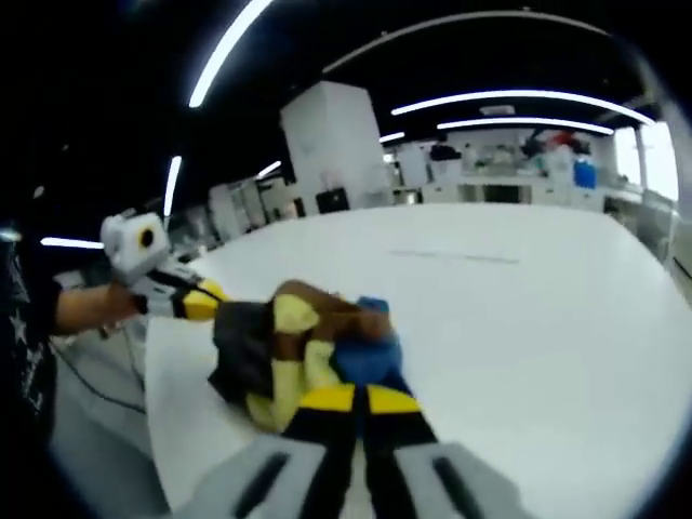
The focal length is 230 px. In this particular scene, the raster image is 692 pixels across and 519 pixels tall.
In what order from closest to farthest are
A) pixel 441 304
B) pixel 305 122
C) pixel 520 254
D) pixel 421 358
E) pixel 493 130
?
pixel 421 358 < pixel 441 304 < pixel 520 254 < pixel 305 122 < pixel 493 130

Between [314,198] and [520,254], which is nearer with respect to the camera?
[520,254]

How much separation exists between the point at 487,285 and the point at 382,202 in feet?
9.559

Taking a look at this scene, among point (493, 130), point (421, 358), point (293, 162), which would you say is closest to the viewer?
point (421, 358)

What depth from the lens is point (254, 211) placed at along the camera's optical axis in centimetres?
538.1

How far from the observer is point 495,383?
6.17 inches

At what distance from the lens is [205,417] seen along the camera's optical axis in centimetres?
17.7

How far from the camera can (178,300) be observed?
7.07 inches

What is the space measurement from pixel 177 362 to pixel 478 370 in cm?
43.6

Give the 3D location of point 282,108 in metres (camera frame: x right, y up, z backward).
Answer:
(-1.153, 2.746, -2.754)

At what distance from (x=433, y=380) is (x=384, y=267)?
10.93 inches

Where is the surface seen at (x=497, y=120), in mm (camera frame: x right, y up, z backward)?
(3391, 3770, -3584)

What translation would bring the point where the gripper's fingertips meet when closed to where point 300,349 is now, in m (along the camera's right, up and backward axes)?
(-0.048, 0.008, -0.018)

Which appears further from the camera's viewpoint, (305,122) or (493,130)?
(493,130)

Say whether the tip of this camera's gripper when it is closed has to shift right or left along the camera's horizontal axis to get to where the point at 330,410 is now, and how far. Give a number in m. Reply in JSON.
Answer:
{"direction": "left", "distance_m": 0.021}

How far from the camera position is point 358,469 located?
11.9cm

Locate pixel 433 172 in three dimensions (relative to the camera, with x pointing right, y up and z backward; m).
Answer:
(0.827, 1.131, -2.110)

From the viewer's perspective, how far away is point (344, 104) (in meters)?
2.537

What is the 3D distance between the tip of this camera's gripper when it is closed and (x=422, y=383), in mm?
85

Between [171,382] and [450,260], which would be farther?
[450,260]

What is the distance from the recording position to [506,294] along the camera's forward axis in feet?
0.868

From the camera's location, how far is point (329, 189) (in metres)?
2.918

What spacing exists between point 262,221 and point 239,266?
17.653 ft

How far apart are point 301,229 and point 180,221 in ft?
17.124

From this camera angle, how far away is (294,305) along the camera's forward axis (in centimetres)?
15.9

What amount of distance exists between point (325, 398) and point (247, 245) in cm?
118.7

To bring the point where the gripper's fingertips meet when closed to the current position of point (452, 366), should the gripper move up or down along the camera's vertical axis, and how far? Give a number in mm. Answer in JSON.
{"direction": "down", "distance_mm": 27}
